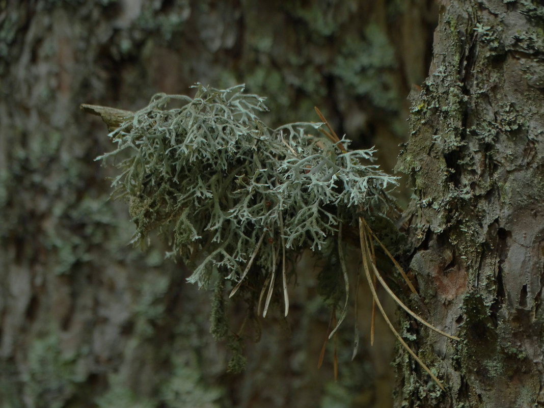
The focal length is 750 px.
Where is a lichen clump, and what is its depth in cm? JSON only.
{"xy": [240, 184], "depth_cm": 22.7}
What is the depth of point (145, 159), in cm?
22.8
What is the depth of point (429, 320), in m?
0.22
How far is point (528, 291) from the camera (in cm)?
20.8
